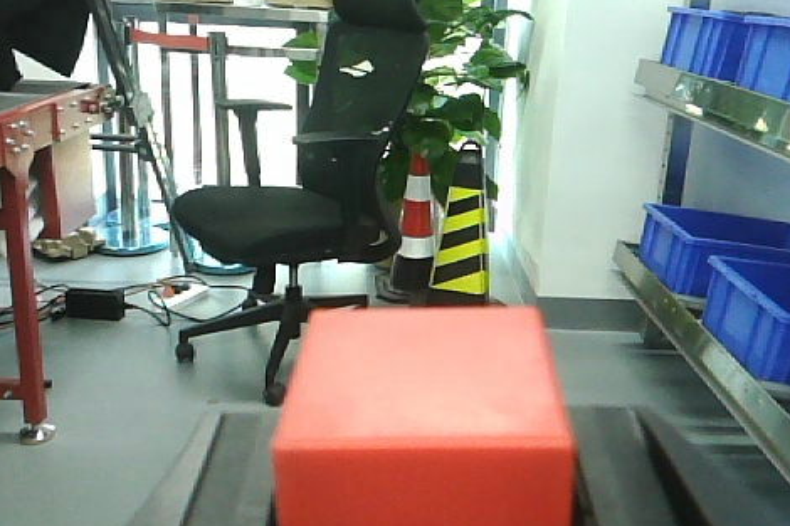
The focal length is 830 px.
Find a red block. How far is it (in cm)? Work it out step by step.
Position in the image: (426, 449)
Opposite edges: (276, 488), (572, 486)
Apparent size = √((572 - 276)² + (488 - 486)²) = 296 px
Physical size ≈ 3.0 cm
Distance from the camera = focal length × physical size / apparent size = 830 × 3.0 / 296 = 8.4 cm
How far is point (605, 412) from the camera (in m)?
0.10
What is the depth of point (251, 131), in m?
2.50
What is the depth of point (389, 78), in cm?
233.4
